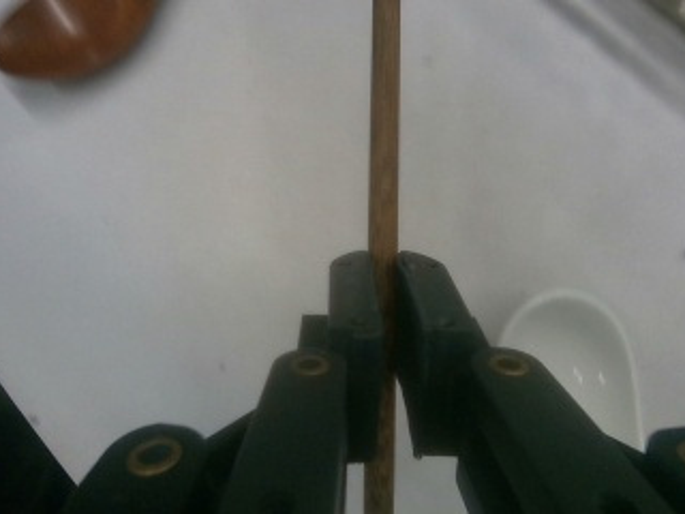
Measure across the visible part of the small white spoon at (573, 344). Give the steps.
Physical size: about 4.7 cm
Edge pixels: (523, 304), (639, 397)
Apparent size = sqrt((639 - 523)^2 + (397 - 304)^2) = 149 px
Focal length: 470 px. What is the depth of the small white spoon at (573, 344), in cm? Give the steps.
Distance = focal length * physical size / apparent size = 470 * 4.7 / 149 = 14.8 cm
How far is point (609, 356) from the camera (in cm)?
15.4
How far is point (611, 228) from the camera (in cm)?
16.0
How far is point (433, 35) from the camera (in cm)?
17.5
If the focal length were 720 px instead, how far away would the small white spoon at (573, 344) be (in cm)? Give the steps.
Distance = focal length * physical size / apparent size = 720 * 4.7 / 149 = 22.7 cm
